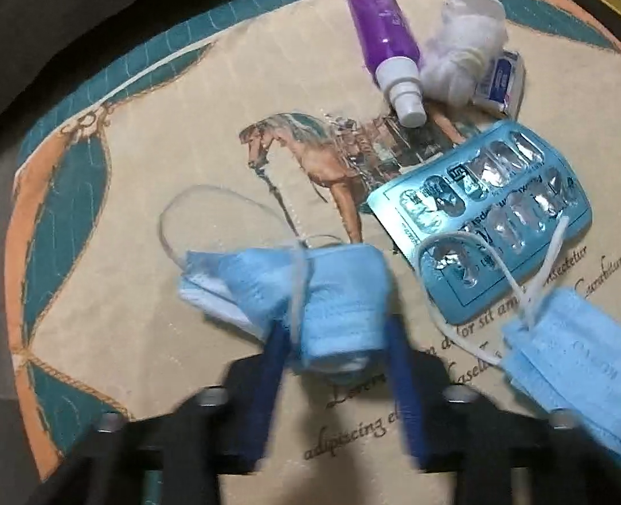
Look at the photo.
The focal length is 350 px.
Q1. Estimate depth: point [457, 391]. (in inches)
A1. Looks like 3.0 in.

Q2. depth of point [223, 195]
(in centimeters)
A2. It's 17.7 cm away.

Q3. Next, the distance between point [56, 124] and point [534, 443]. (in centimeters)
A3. About 34.1 cm, straight-line.

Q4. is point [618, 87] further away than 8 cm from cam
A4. yep

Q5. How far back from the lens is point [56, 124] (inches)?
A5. Maybe 8.8 in.

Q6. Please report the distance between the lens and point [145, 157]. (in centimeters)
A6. 19.6 cm or so.

